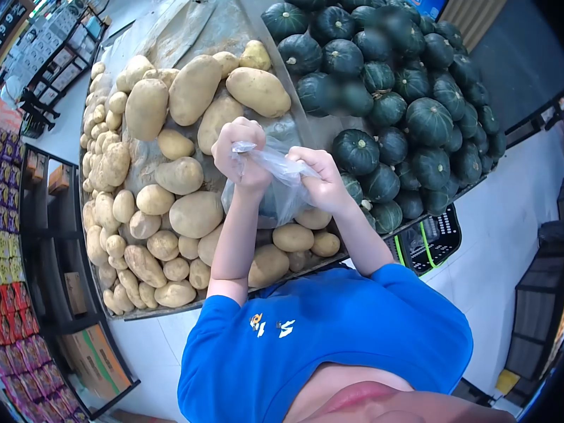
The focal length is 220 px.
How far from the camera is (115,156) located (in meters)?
0.383

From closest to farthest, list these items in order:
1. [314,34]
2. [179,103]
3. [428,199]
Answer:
[179,103] < [314,34] < [428,199]

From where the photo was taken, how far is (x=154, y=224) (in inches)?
17.66

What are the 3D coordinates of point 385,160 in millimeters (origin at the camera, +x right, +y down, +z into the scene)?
(235, -111, 440)

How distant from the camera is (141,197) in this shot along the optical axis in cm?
39.2

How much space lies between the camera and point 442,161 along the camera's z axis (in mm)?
377

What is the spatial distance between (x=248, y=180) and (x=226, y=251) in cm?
15.4

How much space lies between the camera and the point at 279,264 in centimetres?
45.5

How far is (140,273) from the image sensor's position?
43.5 cm

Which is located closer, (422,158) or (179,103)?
(179,103)

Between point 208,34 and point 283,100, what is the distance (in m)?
0.267

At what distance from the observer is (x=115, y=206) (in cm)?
40.2

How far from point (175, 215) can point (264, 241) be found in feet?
0.700

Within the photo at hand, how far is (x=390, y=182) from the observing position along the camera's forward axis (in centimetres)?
42.6

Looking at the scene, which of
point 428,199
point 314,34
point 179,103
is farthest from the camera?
point 428,199

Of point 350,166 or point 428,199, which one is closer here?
point 350,166

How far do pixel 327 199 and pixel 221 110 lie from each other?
0.904 feet

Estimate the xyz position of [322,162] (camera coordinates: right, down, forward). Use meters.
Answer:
(0.043, -0.051, 0.223)

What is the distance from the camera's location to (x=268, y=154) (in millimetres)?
194

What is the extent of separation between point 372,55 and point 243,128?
0.402 m

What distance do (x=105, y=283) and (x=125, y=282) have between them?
164 millimetres

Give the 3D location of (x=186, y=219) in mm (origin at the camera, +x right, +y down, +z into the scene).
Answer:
(-186, 17, 396)

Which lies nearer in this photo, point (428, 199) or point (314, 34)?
point (314, 34)
